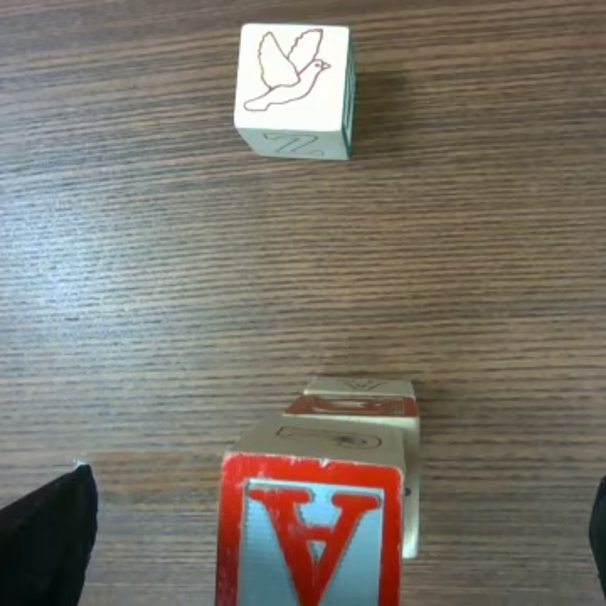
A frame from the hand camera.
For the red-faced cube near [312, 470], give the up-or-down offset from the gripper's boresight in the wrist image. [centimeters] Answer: 1.1 up
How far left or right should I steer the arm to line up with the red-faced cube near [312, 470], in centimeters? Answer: 0.5 to the left
